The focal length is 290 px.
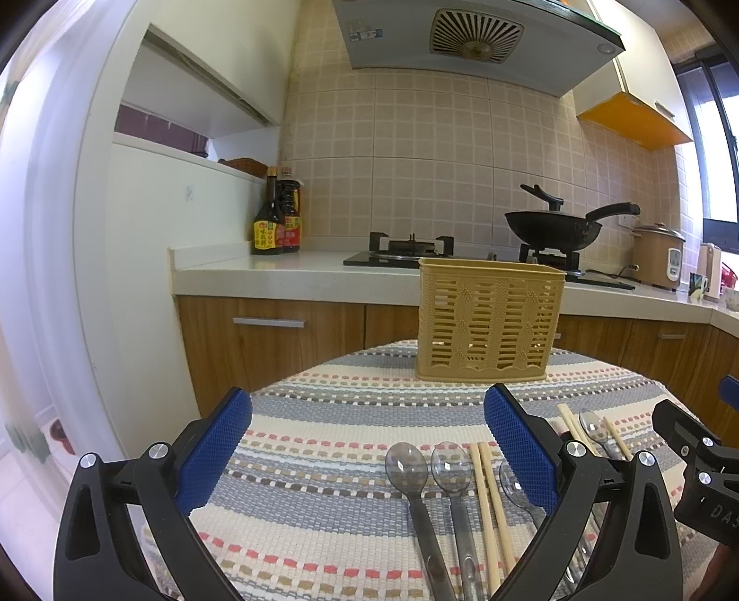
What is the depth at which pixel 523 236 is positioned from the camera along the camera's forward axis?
736 mm

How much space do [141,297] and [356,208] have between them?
777 mm

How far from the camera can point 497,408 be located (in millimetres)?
96

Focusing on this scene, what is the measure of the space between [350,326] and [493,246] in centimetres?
74.6

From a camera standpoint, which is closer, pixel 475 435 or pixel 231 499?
pixel 231 499

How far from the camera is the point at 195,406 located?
0.565 meters

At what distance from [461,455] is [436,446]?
2.5cm

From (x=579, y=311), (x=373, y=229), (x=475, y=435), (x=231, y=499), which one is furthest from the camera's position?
(x=373, y=229)

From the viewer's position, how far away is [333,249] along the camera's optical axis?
41.29 inches

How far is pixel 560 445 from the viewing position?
0.209 feet

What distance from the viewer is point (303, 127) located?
95.5cm

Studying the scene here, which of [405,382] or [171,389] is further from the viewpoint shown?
[171,389]

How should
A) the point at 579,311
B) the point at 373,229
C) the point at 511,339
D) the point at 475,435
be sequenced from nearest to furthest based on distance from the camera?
the point at 475,435 < the point at 511,339 < the point at 579,311 < the point at 373,229

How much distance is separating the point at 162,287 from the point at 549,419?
65.5cm

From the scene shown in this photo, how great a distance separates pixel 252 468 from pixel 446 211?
3.242ft

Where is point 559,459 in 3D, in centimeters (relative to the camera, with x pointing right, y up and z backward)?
(5.3, -4.4, -5.9)

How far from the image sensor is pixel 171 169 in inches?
17.25

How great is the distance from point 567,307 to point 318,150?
3.135 feet

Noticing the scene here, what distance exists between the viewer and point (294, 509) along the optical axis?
0.535ft

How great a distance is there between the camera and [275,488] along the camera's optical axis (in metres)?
0.182

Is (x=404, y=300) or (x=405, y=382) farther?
(x=404, y=300)

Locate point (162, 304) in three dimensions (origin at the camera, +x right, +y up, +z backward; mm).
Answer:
(-408, -5, -467)

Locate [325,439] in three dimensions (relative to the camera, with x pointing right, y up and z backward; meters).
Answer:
(-0.041, -0.127, -0.243)
